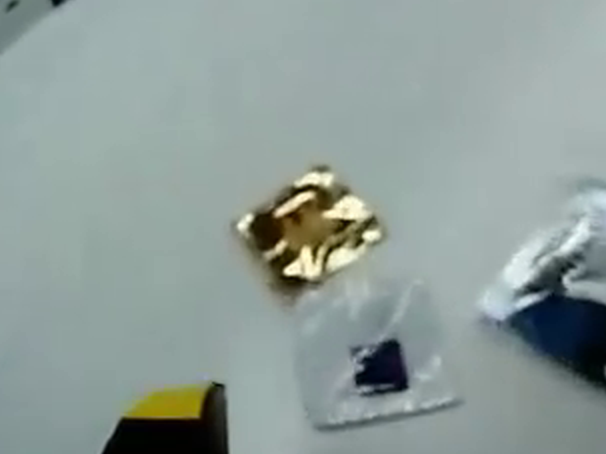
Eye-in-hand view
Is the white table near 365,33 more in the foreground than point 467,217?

No.

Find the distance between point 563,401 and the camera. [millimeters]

About 135 mm.

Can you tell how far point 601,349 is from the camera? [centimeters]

About 13.9 cm.

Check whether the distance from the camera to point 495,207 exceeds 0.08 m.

Yes.

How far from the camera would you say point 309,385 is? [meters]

About 0.171 m.

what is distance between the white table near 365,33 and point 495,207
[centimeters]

About 20.1 cm.

